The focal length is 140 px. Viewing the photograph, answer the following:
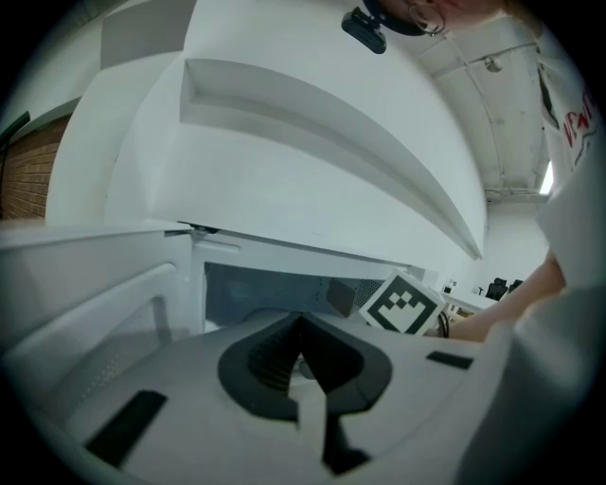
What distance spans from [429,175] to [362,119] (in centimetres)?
49.7

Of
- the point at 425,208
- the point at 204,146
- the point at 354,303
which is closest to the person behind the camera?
the point at 354,303

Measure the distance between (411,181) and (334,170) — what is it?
55.6 cm

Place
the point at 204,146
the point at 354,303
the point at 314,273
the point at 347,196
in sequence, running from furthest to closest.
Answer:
the point at 347,196 → the point at 204,146 → the point at 354,303 → the point at 314,273

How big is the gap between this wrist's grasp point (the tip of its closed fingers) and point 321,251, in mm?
65

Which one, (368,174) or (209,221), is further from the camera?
(368,174)

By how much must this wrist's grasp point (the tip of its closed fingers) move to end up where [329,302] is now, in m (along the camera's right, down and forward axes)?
(0.065, 0.113, 0.264)

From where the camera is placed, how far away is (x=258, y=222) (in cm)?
45.3

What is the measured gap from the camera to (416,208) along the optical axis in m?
0.756

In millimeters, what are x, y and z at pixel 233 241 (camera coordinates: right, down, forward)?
(-62, -1, 121)

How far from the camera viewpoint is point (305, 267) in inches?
5.95

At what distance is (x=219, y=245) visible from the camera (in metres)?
0.117

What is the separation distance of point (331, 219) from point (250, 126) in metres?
0.456

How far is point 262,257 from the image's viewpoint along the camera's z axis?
133 millimetres

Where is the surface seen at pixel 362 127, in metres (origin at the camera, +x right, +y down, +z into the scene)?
(0.229, -0.444, 0.438)

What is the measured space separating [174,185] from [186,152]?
116 millimetres

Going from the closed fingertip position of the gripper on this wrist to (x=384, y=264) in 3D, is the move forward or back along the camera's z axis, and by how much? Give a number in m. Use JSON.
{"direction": "forward", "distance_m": 0.092}

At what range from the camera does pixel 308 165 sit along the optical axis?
1.609 ft

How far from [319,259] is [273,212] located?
353mm

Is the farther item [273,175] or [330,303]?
[273,175]

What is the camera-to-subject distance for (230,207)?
418mm

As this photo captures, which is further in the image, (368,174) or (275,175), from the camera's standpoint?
(368,174)

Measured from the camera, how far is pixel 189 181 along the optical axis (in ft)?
1.186

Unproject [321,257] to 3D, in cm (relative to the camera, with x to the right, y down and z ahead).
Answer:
(2.1, 1.6, 15.7)

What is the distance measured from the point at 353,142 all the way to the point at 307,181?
1.032 ft

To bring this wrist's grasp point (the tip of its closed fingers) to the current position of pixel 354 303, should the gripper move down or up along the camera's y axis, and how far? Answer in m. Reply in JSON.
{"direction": "down", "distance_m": 0.080}

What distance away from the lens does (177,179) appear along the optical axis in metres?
0.345
